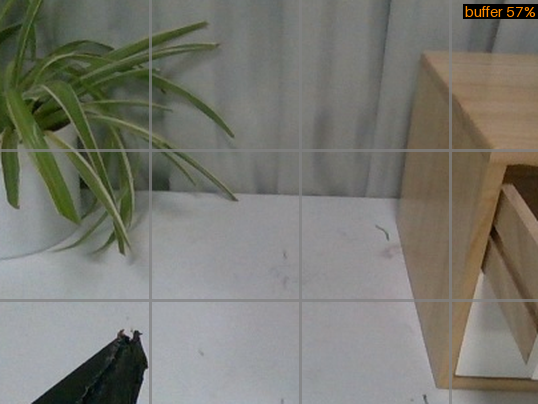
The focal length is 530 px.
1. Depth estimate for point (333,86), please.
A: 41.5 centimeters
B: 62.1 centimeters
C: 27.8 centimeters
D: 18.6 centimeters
B
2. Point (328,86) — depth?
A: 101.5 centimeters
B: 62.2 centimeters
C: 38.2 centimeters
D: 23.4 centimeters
B
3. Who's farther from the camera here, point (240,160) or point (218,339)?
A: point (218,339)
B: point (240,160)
B
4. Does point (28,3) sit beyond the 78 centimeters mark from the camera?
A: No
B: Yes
A
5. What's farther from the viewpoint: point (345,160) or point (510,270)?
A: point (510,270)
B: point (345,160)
B
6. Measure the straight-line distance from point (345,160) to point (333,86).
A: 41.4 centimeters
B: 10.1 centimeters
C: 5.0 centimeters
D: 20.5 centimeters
B
